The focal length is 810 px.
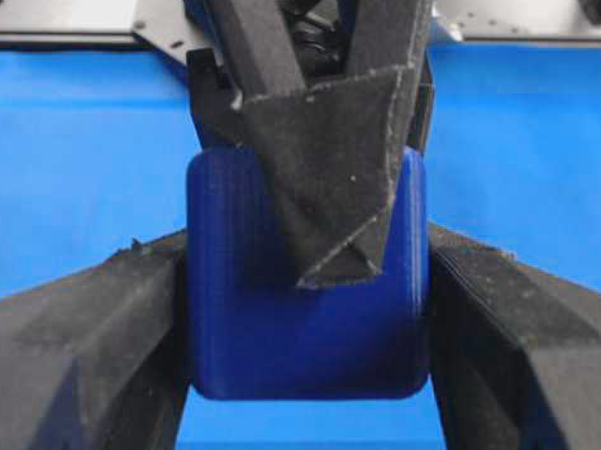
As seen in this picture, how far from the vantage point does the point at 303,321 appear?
5.24 inches

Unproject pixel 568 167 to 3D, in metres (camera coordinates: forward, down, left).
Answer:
(0.553, -0.040, -0.185)

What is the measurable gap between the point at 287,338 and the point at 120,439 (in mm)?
31

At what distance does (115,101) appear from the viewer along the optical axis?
0.580 metres

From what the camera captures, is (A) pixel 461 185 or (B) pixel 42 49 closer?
(A) pixel 461 185

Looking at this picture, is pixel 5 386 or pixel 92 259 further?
pixel 92 259

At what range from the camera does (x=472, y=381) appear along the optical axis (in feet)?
0.436

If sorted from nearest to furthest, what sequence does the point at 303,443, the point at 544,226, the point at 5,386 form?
the point at 5,386
the point at 303,443
the point at 544,226

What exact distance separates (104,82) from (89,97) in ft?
0.056

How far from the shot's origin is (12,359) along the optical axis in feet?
0.283

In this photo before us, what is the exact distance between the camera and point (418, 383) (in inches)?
5.22

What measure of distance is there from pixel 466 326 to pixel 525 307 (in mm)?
16

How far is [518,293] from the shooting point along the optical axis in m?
0.112

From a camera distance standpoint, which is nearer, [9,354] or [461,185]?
[9,354]

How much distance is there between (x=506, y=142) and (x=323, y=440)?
267mm

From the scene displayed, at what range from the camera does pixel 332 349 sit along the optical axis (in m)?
0.134

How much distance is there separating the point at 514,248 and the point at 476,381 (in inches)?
15.14

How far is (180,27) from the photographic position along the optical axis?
0.603 metres

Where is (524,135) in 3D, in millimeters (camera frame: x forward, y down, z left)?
(574, -64, -160)

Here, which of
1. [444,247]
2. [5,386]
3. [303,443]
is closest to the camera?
[5,386]

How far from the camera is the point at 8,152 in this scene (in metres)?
0.544

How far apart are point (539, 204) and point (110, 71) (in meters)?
0.321

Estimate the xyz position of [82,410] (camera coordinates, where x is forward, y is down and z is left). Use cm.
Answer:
(9.0, 2.1, 2.4)
